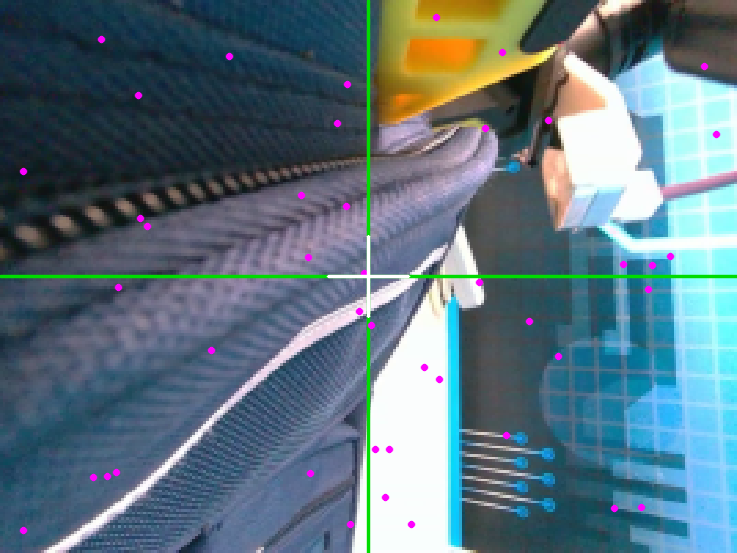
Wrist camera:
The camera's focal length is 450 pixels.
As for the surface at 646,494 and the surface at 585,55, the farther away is the surface at 646,494.
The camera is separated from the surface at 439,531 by 24.6 inches.
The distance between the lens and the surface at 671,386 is 24.0 inches.
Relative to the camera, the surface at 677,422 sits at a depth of 23.7 inches.
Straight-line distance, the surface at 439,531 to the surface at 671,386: 14.8 inches.
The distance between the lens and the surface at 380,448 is 19.2 inches.
